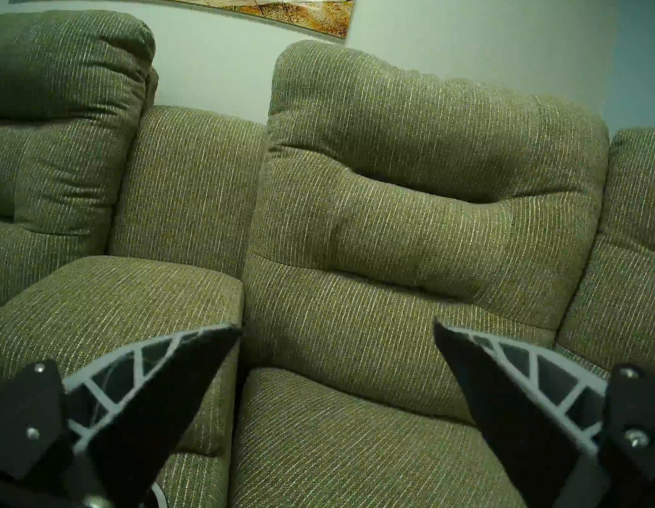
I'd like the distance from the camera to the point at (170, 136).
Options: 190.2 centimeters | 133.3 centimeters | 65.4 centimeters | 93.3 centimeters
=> 65.4 centimeters
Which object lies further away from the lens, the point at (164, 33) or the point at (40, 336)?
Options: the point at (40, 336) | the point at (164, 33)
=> the point at (164, 33)
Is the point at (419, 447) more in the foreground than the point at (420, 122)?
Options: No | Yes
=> Yes
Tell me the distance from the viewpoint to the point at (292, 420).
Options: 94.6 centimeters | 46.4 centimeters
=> 46.4 centimeters
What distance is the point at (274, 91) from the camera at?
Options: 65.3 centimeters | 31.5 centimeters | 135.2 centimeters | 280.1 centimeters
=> 65.3 centimeters
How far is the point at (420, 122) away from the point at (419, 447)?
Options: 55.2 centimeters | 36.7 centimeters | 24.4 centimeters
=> 55.2 centimeters
